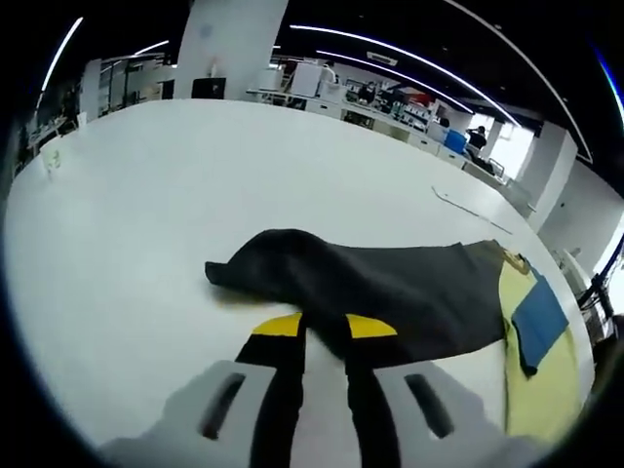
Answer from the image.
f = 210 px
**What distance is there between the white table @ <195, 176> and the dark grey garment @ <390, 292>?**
about 25.7 centimetres

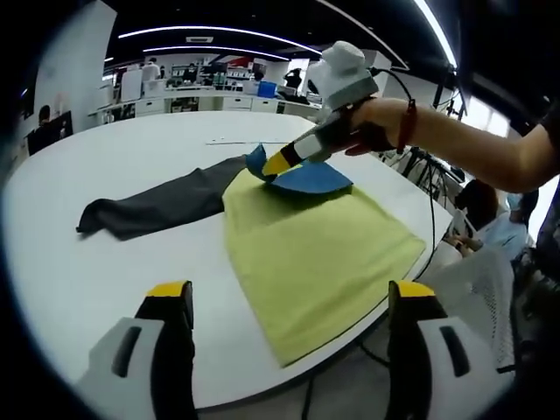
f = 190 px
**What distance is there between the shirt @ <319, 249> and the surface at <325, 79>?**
about 22.3 centimetres

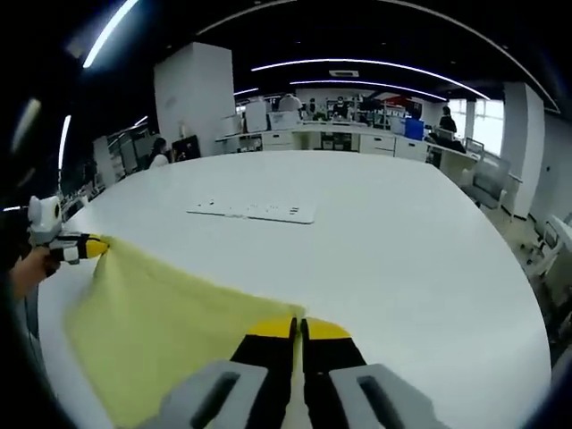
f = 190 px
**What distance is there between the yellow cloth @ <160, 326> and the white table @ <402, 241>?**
about 35.7 centimetres

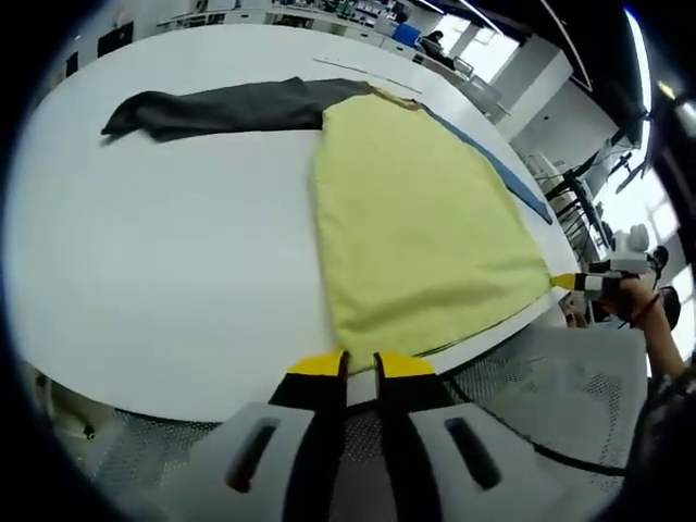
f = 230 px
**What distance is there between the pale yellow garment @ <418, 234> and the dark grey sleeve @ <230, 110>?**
about 23.5 centimetres

